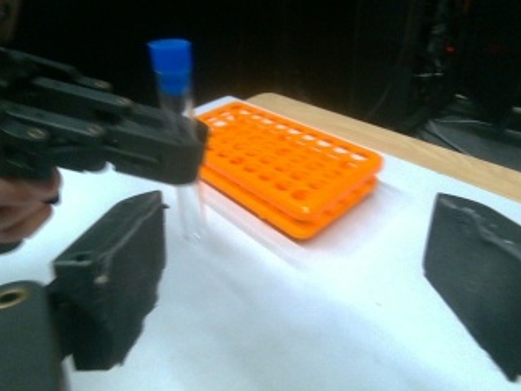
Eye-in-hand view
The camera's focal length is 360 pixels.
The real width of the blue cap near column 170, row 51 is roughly 15 mm.
